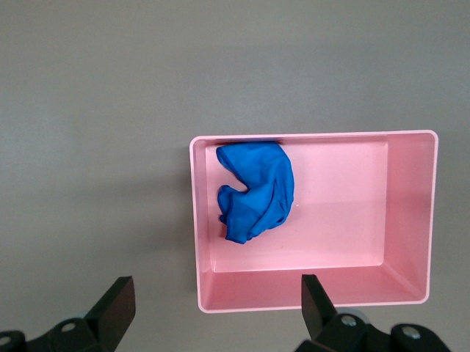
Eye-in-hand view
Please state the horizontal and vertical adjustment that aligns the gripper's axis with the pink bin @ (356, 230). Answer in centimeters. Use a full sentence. Move the gripper 21.7 centimetres to the right and 6.8 centimetres down.
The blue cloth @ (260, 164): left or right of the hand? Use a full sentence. For alignment with the blue cloth, the direction of travel is right.
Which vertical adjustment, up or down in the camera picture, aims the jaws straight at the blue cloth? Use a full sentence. For the jaws to point directly at the blue cloth, the camera frame direction is up.
